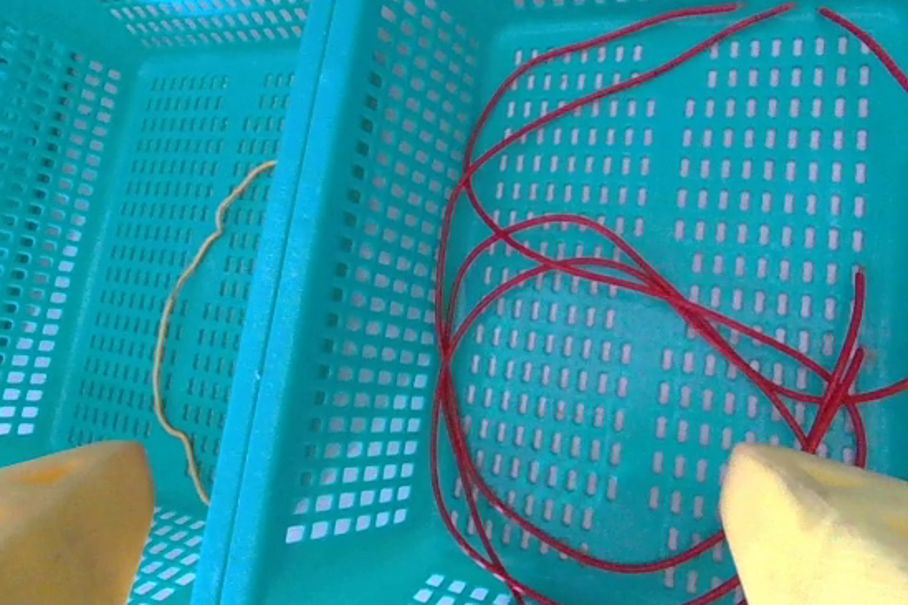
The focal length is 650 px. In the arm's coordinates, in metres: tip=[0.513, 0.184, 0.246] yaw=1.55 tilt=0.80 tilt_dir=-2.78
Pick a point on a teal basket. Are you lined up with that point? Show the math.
Teal basket: pixel (136, 61)
Where the gripper would land if it went straight down: (611, 437)
Offset right in the image ≈ -0.308 m
Offset up in the image ≈ 0.248 m
Image right, in the arm's axes = (cos(yaw), sin(yaw)) = (cos(1.55), sin(1.55)) = (0.021, 1.000)
Image up, in the arm's axes = (-sin(yaw), cos(yaw)) = (-1.000, 0.021)
Move = offset right * image right + offset up * image up = -0.308 * (0.021, 1.000) + 0.248 * (-1.000, 0.021) = (-0.254, -0.303) m
Target = tip + move = (0.513, 0.184) + (-0.254, -0.303) = (0.259, -0.119) m
Distance to move = sqrt((-0.254)^2 + (-0.303)^2) = 0.395 m
Lined up (within 0.02 m)? 0.395 >= 0.02, so no
